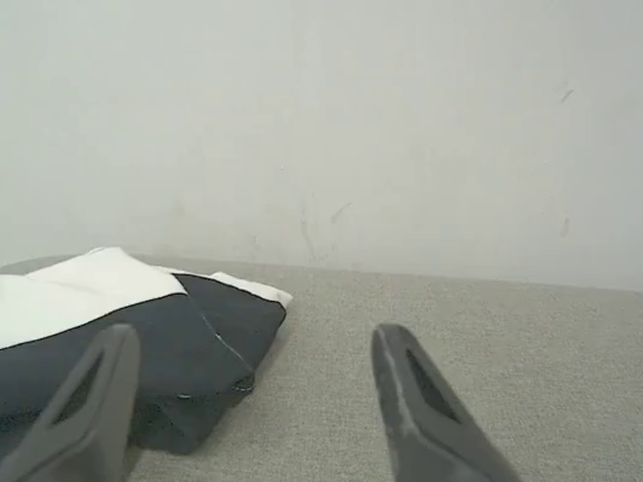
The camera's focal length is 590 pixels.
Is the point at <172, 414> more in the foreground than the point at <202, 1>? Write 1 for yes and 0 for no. 1
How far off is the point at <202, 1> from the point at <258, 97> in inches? 4.0 in
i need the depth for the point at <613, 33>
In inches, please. 21.3 in
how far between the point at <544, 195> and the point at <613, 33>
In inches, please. 6.2 in
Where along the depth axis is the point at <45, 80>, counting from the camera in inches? 24.2 in
